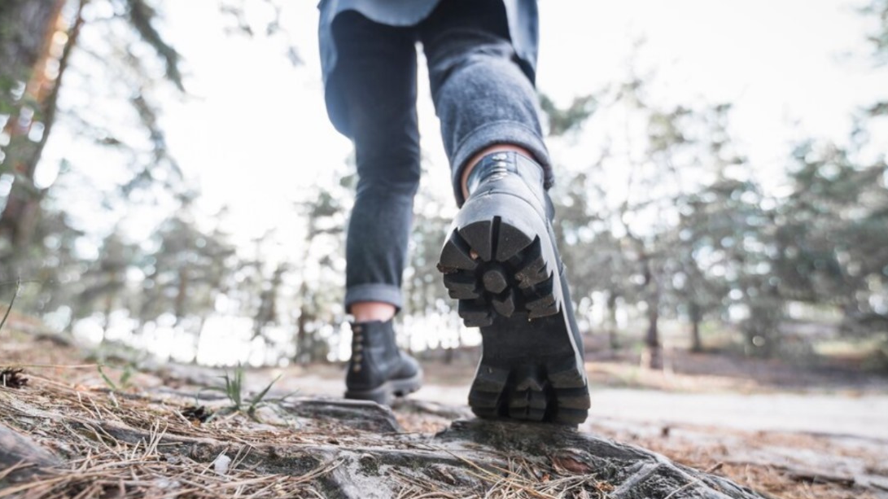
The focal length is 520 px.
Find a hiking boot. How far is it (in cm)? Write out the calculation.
Position in the image: (516, 296)
Opposite edges: (489, 155), (540, 422)
Apparent size = √((540 - 489)² + (422 - 155)²) = 272 px
Real size ≈ 29.7 cm
Distance from the camera = focal length × real size / apparent size = 520 × 29.7 / 272 = 56.8 cm
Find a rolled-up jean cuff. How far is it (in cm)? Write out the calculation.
Position in the image: (497, 137)
Opposite edges: (451, 159), (542, 141)
Apparent size = √((542 - 451)² + (159 - 141)²) = 93 px
Real size ≈ 10.9 cm
Distance from the camera = focal length × real size / apparent size = 520 × 10.9 / 93 = 60.9 cm
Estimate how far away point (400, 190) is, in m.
0.88
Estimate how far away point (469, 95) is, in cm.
63.6
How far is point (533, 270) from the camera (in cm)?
52.6
